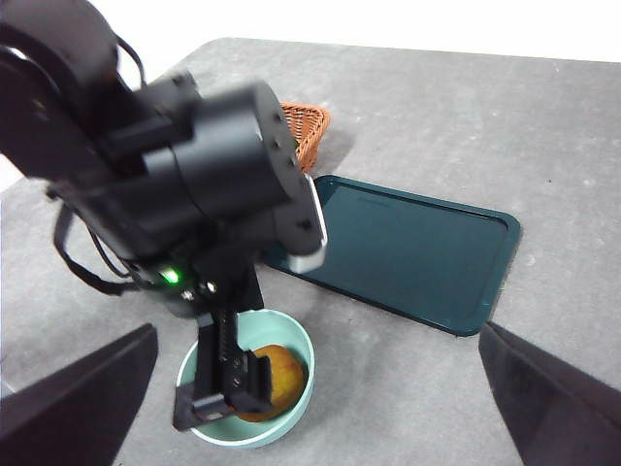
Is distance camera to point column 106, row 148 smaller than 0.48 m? Yes
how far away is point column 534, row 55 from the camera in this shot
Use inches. That's 27.8 in.
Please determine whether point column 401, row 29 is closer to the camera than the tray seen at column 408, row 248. No
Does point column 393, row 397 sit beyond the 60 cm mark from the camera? No
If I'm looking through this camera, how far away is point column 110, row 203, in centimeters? It's roughly 21.5 cm from the lens.
